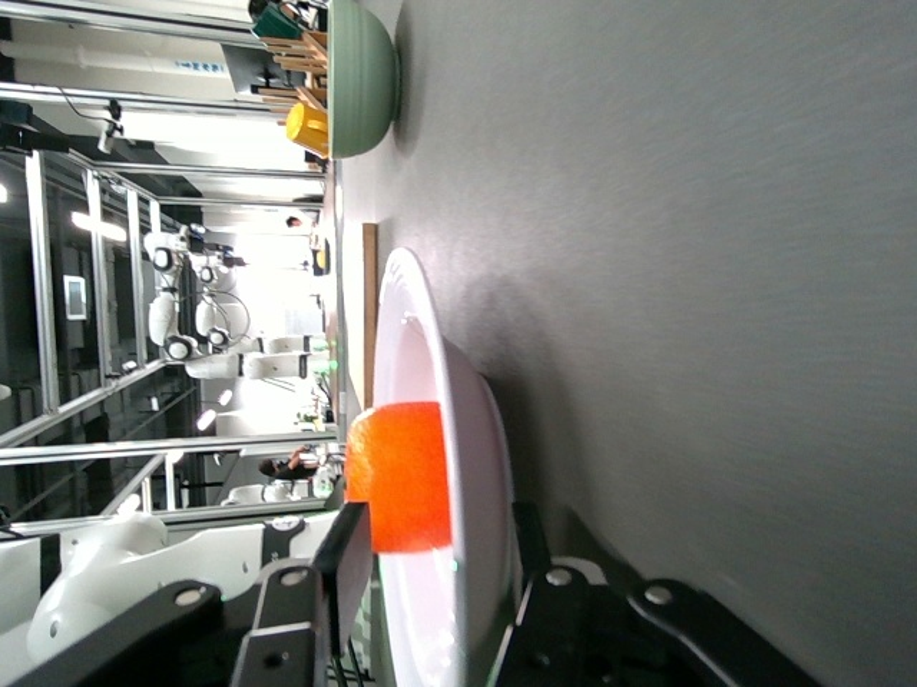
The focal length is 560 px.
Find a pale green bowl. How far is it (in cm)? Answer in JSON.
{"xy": [361, 50], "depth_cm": 43.0}
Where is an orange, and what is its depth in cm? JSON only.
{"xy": [396, 447], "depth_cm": 20.0}
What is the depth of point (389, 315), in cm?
29.7
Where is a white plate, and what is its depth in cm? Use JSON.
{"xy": [460, 600], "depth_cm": 15.2}
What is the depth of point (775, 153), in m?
0.088
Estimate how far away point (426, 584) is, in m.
0.276
